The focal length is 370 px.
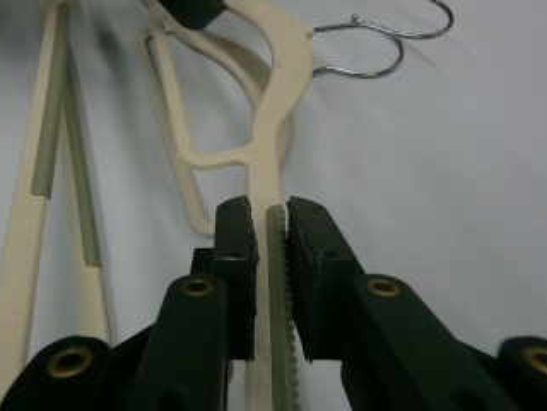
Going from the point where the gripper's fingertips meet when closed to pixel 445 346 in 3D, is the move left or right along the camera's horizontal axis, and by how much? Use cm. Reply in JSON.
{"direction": "right", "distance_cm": 2.8}

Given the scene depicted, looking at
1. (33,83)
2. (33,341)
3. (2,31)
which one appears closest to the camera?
(33,341)

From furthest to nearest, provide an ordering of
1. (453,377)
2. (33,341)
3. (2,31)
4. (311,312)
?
(2,31), (33,341), (311,312), (453,377)

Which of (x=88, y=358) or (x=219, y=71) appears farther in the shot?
(x=219, y=71)

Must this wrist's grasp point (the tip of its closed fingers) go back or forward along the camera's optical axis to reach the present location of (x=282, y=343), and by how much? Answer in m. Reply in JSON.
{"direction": "back", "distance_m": 0.029}

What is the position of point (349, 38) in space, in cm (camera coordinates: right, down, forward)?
(4.6, -10.3, 23.3)

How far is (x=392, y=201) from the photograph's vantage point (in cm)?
17.9

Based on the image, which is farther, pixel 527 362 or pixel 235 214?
pixel 235 214

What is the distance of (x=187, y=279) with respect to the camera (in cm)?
7.1

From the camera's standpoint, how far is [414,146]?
0.19 meters

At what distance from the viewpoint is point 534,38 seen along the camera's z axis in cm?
23.3

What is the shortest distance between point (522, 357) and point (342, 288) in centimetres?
2.9

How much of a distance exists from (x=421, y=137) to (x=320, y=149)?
0.05 m

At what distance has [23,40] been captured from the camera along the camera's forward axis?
0.758 ft

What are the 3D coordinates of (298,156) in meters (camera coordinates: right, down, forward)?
(0.012, -0.025, 0.190)

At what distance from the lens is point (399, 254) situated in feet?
0.55

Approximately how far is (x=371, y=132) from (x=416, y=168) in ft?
0.10

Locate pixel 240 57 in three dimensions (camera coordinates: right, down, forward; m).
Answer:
(-0.020, -0.088, 0.219)

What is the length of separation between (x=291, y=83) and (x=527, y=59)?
0.540 feet

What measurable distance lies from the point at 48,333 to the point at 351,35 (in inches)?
9.06

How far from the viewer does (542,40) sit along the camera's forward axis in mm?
233

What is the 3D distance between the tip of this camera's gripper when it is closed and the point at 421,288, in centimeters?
8.3

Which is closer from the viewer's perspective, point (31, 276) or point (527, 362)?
point (527, 362)

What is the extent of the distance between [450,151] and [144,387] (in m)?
0.19

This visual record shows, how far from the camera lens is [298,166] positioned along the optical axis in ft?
0.61

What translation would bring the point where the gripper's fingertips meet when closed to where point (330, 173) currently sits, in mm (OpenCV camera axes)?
(30, -22, 73)

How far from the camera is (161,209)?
0.17 metres
